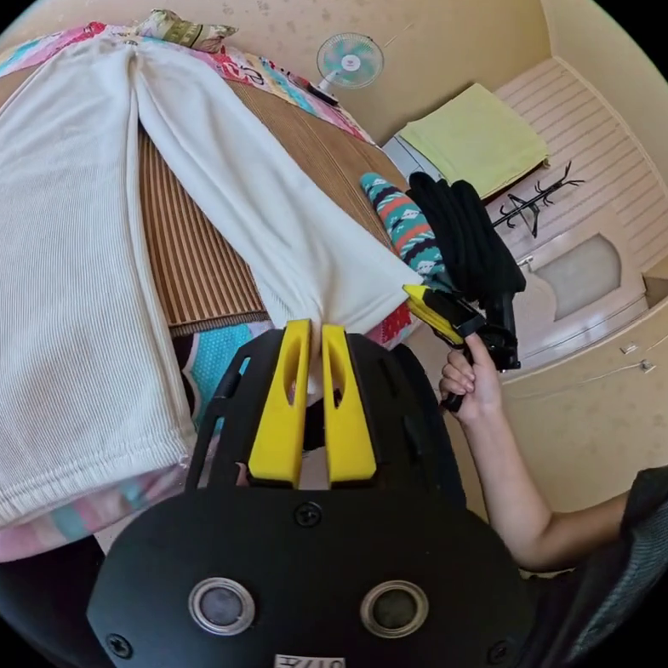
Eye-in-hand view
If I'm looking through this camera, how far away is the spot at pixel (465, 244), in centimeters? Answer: Somewhere near 50.8 centimeters.
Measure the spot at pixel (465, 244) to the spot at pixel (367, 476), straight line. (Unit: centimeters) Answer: Best guess: 59.9 centimeters.
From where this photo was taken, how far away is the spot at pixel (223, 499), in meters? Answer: The depth is 0.047 meters.
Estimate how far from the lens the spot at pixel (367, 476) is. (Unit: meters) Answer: The depth is 0.062 meters.
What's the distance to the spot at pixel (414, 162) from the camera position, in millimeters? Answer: Close to 1807 millimeters.
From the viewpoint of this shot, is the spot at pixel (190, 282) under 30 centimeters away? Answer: Yes
